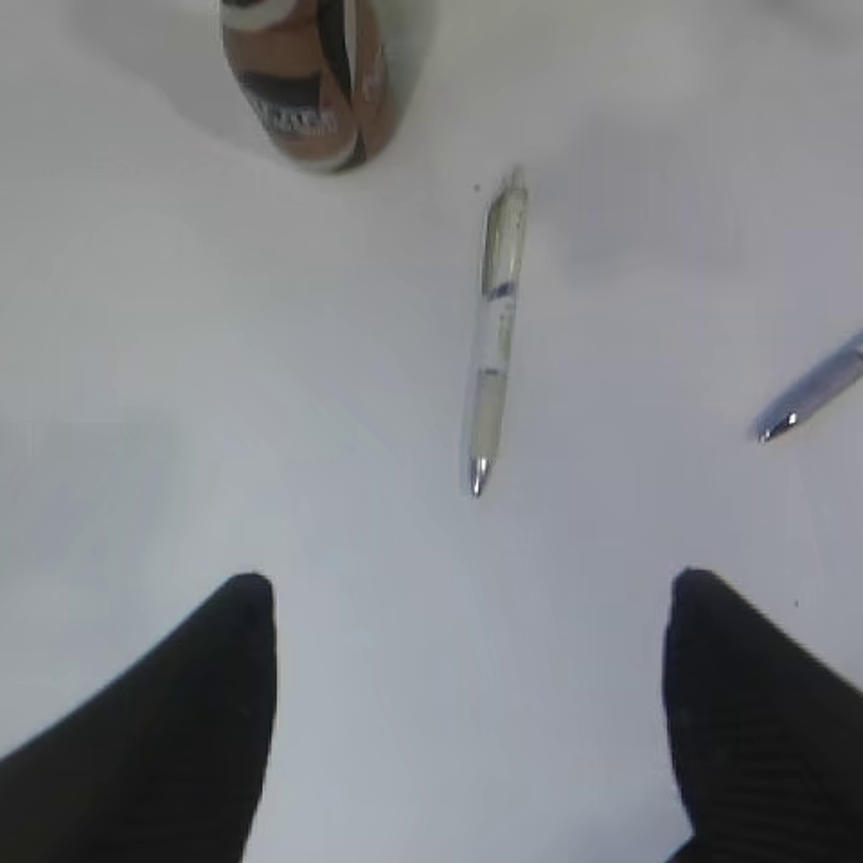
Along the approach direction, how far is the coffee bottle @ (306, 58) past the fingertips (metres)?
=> 0.224m
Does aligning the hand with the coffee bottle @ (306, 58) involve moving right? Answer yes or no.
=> no
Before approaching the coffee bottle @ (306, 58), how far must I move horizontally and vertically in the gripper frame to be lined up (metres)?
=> left: 0.054m, up: 0.074m
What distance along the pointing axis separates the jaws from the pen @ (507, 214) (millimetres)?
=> 283mm
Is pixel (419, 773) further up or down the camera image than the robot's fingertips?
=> down
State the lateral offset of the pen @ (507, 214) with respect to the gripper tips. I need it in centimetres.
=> right: 1.9cm
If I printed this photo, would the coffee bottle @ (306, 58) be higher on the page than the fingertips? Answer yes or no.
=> yes
